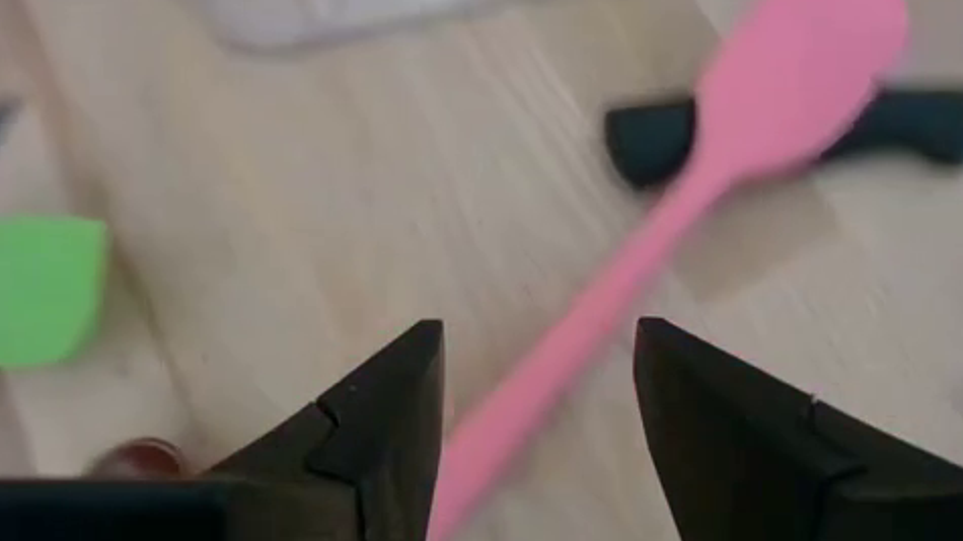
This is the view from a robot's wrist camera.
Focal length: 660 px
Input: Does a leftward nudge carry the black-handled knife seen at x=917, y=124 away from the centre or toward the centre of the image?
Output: toward the centre
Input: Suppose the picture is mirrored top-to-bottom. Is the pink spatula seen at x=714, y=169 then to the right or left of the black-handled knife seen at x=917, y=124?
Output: left
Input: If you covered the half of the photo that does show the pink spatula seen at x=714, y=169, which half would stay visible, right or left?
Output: left
